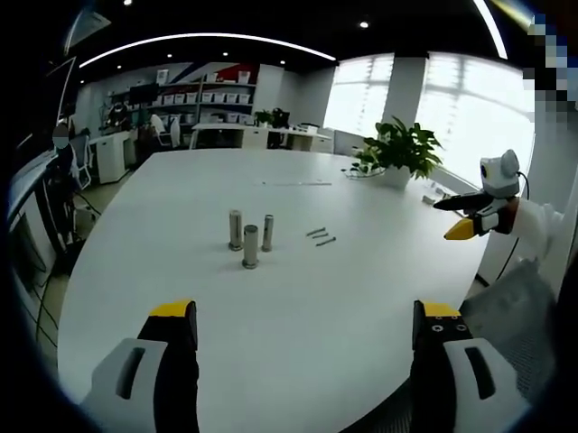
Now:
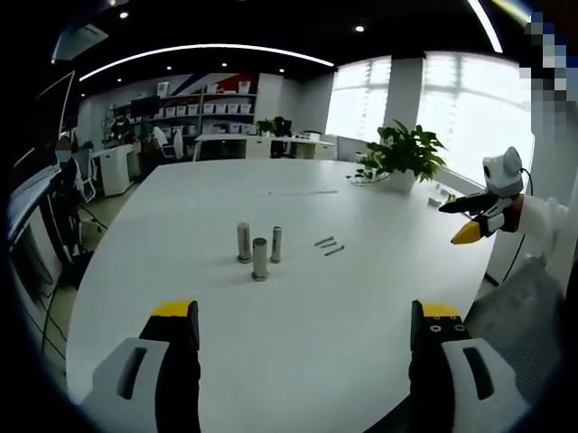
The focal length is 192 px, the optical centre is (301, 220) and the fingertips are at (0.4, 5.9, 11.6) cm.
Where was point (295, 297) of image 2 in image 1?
[286, 286]
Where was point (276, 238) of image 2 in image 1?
[268, 226]
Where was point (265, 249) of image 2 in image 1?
[256, 236]
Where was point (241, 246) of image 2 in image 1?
[233, 233]
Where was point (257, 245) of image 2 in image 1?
[248, 232]
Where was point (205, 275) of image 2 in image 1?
[197, 262]
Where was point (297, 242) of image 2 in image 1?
[289, 231]
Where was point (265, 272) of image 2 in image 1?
[255, 260]
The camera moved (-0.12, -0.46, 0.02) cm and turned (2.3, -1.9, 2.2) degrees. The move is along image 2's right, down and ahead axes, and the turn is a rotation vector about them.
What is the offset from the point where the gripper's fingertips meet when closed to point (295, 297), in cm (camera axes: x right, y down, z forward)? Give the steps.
Same point in image 1: (286, 286)
Lens distortion: small
Without the rotation = (286, 286) rotated by (-2.3, 1.9, -2.2) degrees = (295, 295)
Disparity in y = 295 − 297 = -2 px, too small to triangulate
Estimated depth ≈ 25.2 cm
Right of the camera ≈ -0.8 cm
Down from the camera ≈ 10.8 cm
Offset = (right, down, depth) − fingertips = (-0.8, 10.8, 25.2) − (0.4, 5.9, 11.6) = (-1.2, 4.9, 13.6) cm
Would closing now pinch that exact spot? no
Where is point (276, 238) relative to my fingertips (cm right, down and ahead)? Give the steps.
Same point in image 1: (268, 226)
Lens distortion: small
Without the rotation = (268, 226) rotated by (-2.3, 1.9, -2.2) degrees = (275, 235)
Disparity in y = 235 − 238 = -3 px, too small to triangulate
Estimated depth ≈ 29.0 cm
Right of the camera = (x − centre x) × depth / focal length = (276 − 301) × 29.0 / 192 = -3.8 cm
Down from the camera = (y − centre y) × depth / focal length = (238 − 220) × 29.0 / 192 = 2.7 cm
Offset = (right, down, depth) − fingertips = (-3.8, 2.7, 29.0) − (0.4, 5.9, 11.6) = (-4.2, -3.2, 17.4) cm
Would closing now pinch that exact spot? no
